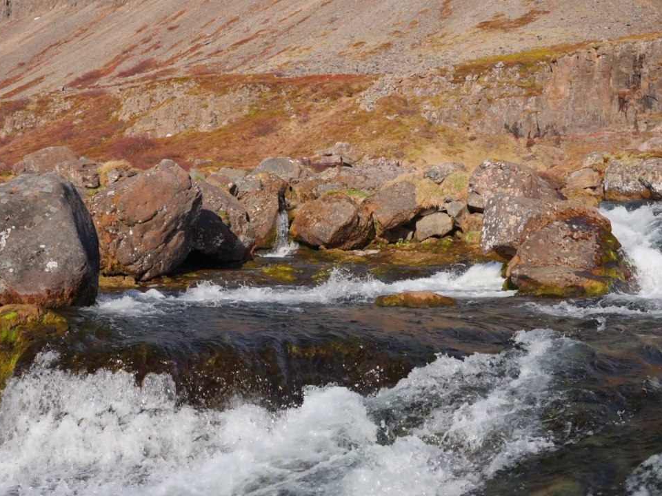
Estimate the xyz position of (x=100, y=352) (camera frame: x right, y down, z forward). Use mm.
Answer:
(-3792, 1717, 10074)

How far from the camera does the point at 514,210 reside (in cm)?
1955

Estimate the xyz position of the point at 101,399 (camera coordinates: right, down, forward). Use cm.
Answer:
(-347, 228, 924)

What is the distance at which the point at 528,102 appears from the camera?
178ft

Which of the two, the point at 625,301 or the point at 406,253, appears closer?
the point at 625,301

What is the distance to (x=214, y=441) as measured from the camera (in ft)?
28.6

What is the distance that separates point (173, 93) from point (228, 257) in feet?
169

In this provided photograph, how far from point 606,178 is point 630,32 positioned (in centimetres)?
4326

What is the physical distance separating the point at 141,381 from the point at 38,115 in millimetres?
74056

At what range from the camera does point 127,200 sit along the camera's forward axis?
18219 mm

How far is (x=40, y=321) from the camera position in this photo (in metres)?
10.9

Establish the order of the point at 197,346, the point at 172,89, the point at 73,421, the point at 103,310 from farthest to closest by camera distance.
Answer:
1. the point at 172,89
2. the point at 103,310
3. the point at 197,346
4. the point at 73,421

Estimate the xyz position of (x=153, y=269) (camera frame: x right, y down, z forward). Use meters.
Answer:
(-5.29, 0.65, 18.28)

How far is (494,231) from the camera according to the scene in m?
19.8

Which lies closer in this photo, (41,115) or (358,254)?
(358,254)

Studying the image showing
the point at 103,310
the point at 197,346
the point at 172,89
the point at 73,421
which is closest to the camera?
the point at 73,421

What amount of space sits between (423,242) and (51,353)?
17.0 m

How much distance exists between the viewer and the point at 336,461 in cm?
804

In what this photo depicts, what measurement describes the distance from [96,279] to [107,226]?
4502mm

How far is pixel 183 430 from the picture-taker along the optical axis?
8.85 metres

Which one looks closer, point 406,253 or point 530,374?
point 530,374

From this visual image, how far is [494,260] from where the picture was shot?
20.7 m

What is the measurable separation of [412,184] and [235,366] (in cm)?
1724
